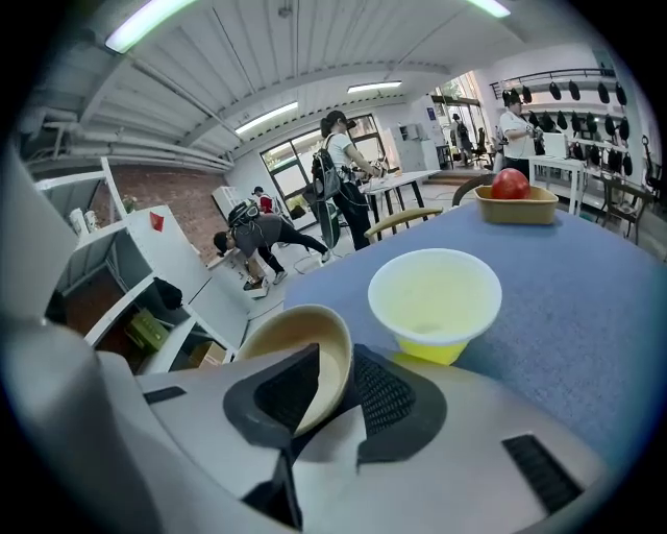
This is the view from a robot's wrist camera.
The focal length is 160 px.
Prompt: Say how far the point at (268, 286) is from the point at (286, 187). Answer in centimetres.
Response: Around 335.2 cm.

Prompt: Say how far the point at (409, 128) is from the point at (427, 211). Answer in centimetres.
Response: Around 479.2 cm.

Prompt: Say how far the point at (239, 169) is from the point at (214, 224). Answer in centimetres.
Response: Around 212.0 cm.

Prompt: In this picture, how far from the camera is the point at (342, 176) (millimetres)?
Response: Around 1160 mm.

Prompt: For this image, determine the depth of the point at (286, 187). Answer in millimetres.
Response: Around 4225 mm.

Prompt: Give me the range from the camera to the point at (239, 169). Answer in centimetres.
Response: Around 345.0 cm.

